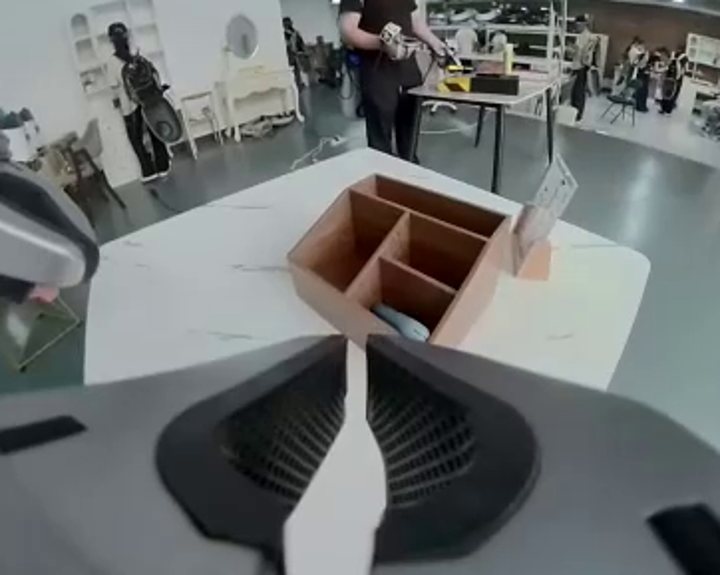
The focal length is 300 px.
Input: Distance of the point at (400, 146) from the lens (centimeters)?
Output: I'd say 173.4 cm.
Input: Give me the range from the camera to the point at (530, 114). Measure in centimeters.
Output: Estimated at 318.7 cm.
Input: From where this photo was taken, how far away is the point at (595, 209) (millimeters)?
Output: Somewhere near 1672 mm.
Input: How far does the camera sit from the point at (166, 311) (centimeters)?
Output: 39.1 cm.
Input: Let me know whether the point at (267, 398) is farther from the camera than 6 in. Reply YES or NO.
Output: NO.
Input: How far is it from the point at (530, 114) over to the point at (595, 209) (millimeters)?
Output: approx 2411 mm
